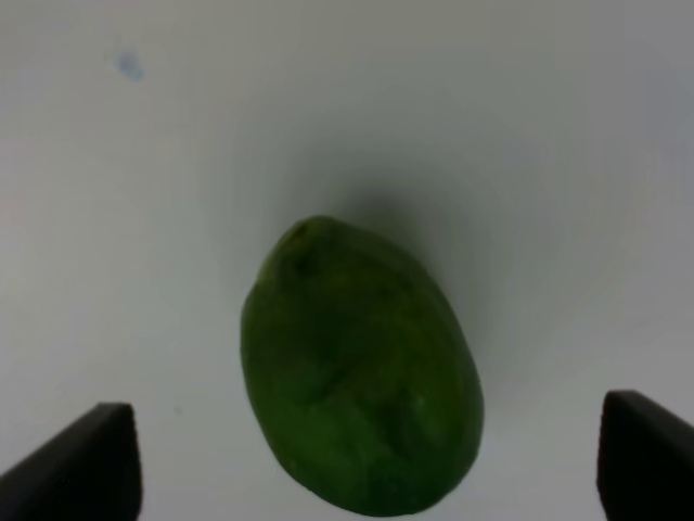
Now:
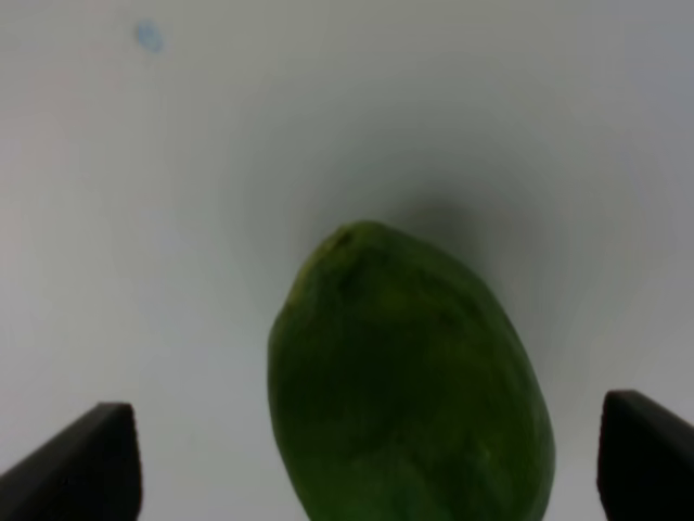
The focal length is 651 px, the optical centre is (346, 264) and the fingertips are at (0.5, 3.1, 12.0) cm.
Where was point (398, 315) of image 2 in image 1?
[343, 289]
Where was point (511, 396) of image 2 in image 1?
[438, 353]
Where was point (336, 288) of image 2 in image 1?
[294, 269]
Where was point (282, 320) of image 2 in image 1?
[251, 298]
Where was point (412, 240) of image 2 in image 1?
[355, 230]
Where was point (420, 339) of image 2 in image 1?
[361, 308]
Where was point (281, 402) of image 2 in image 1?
[250, 363]
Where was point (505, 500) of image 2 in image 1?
[438, 438]
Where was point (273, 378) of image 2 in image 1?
[245, 346]
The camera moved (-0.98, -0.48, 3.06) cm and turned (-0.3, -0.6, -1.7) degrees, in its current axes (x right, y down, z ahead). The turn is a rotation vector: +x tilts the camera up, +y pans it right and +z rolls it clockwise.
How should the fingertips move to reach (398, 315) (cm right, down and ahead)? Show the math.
Same point in image 1: (343, 289)
Lens distortion: small
Without the rotation = (343, 289) rotated by (0.3, 0.6, 1.7) degrees = (349, 286)
Shift in x = 349 - 398 = -49 px
Pixels from centre = 349 - 346 = 3 px
Depth = (focal length * move right - pixels from centre * move ahead) / shift = (651 * (-0.98) - 3 * 3.06) / (-49) = (-637.98 - 9.18) / (-49) = -647.16 / (-49) = 13.2 cm
Right of the camera = (x - centre x) * depth / focal length = (398 - 346) * 13.2 / 651 = 1.1 cm
Down from the camera = (y - centre y) * depth / focal length = (315 - 264) * 13.2 / 651 = 1.0 cm
Offset = (right, down, depth) - fingertips = (1.1, 1.0, 13.2) - (0.5, 3.1, 12.0) = (0.6, -2.1, 1.2) cm
Between the fingers? no
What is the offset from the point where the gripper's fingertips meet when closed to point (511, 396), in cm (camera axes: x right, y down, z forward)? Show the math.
Same point in image 1: (438, 353)
Lens distortion: small
Without the rotation = (438, 353) rotated by (0.3, 0.6, 1.7) degrees = (442, 352)
Shift in x = 442 - 511 = -69 px
Pixels from centre = 442 - 346 = 96 px
Depth = (focal length * move right - pixels from centre * move ahead) / shift = (651 * (-0.98) - 96 * 3.06) / (-69) = (-637.98 - 293.76) / (-69) = -931.74 / (-69) = 13.5 cm
Right of the camera = (x - centre x) * depth / focal length = (511 - 346) * 13.5 / 651 = 3.4 cm
Down from the camera = (y - centre y) * depth / focal length = (396 - 264) * 13.5 / 651 = 2.7 cm
Offset = (right, down, depth) - fingertips = (3.4, 2.7, 13.5) - (0.5, 3.1, 12.0) = (2.9, -0.4, 1.5) cm
Between the fingers? no
